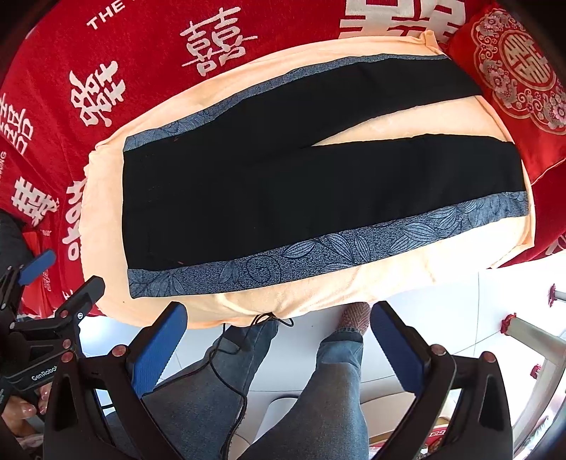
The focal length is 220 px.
### Give me the depth of the surface at x=457, y=264. Use inches.
11.1

### Compute the depth of the surface at x=354, y=60 in camera coordinates. Use inches.
12.0

### Can you tell how far the surface at x=137, y=109 is from the camera in inches?
15.9

### Looking at this photo, what's the depth of the surface at x=204, y=233 in inches?
13.8

### I'd like the distance from the camera to the surface at x=381, y=283. Use inches.
12.7

### please estimate depth for the surface at x=116, y=220
Use inches.
16.7

